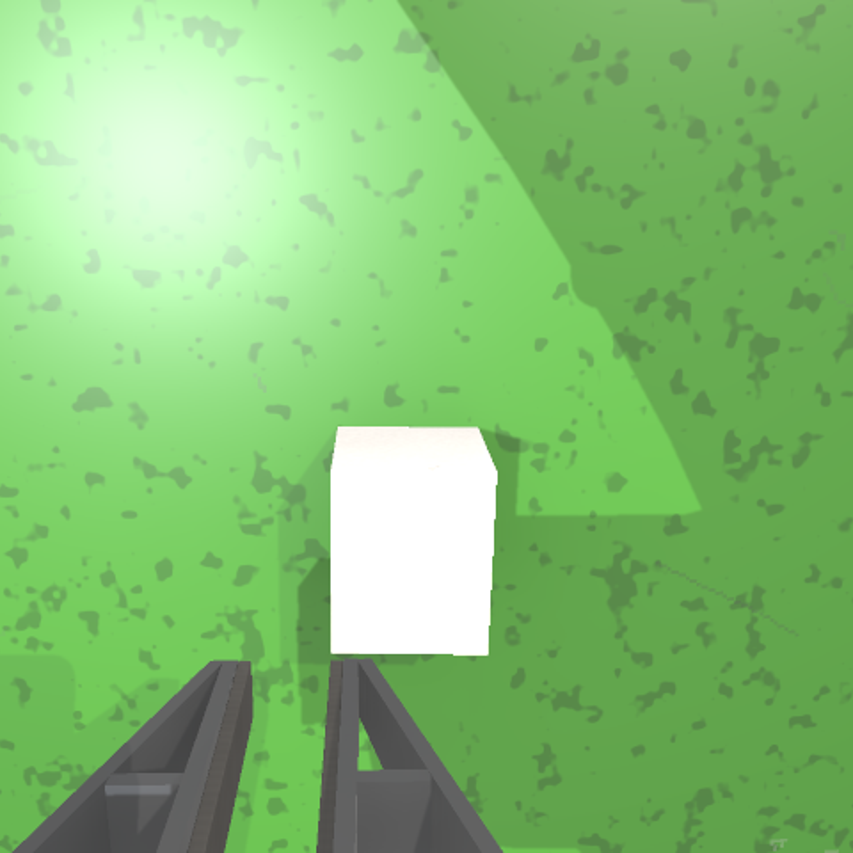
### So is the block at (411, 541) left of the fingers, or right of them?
My answer: right.

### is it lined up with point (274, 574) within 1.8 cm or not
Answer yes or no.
yes

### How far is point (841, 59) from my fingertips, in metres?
Point (841, 59) is 0.125 m away.

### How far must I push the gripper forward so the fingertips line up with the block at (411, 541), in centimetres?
2.0 cm more.

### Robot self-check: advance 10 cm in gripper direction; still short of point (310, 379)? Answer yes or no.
no

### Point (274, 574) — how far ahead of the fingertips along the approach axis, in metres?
Point (274, 574) is 0.045 m ahead.

